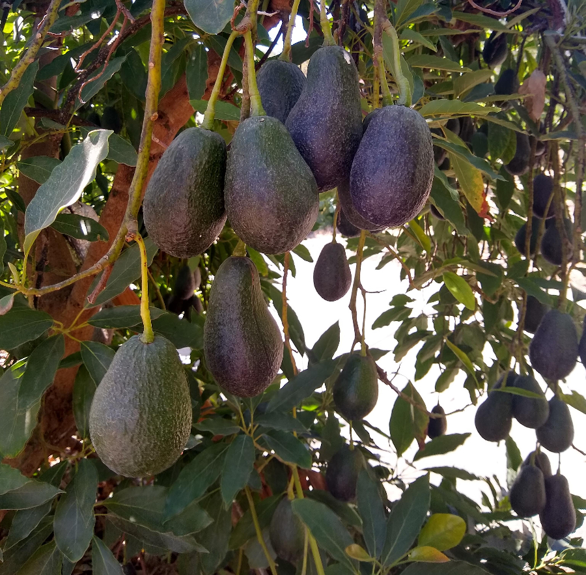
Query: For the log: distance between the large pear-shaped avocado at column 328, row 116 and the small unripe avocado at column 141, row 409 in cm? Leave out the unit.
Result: 24.7
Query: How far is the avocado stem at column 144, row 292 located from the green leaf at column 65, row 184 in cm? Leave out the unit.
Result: 8.9
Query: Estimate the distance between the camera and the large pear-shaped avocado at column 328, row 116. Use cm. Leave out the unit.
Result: 56.7
